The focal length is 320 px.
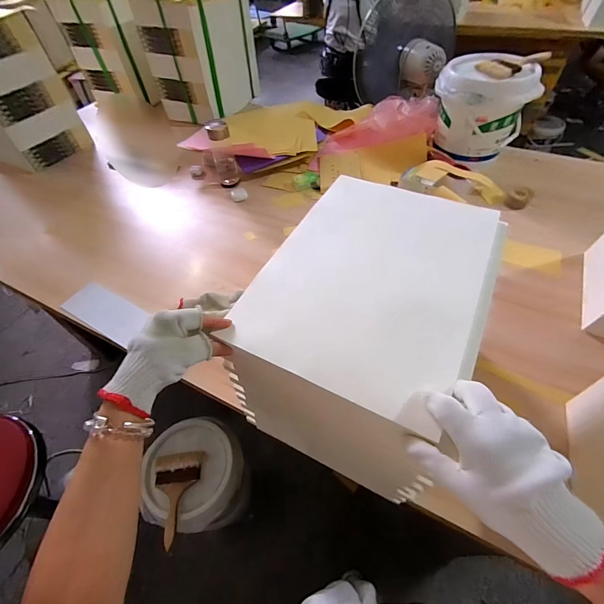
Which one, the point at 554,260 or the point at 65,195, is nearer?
the point at 554,260

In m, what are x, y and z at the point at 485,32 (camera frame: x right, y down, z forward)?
(1.049, -1.540, 1.856)

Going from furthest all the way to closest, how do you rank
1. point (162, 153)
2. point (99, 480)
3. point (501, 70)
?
1. point (162, 153)
2. point (501, 70)
3. point (99, 480)

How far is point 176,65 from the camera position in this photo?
4.154 ft

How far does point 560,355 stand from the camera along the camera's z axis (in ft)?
2.245

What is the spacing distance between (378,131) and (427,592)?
1566mm

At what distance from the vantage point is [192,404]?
1.468 metres

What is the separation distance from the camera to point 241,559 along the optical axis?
1.147m

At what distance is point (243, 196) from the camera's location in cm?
103.9

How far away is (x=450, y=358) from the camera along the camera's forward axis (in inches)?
13.65

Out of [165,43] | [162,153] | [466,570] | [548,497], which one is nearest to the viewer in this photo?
[548,497]

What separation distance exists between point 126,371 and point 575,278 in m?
0.965

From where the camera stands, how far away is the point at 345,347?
389mm

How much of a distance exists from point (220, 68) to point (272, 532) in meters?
1.864

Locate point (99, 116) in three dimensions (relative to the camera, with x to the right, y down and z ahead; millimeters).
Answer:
(-911, -832, 1461)

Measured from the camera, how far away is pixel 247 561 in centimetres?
114.9

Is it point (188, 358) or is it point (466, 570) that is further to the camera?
point (466, 570)

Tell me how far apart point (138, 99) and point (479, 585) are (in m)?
2.343

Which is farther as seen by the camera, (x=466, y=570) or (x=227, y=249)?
(x=466, y=570)

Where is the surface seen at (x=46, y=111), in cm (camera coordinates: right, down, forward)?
(-93.8, -70.0, 119.2)

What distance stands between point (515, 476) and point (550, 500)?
2.9 centimetres

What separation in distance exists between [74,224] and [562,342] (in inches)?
66.48

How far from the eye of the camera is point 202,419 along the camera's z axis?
38.14 inches
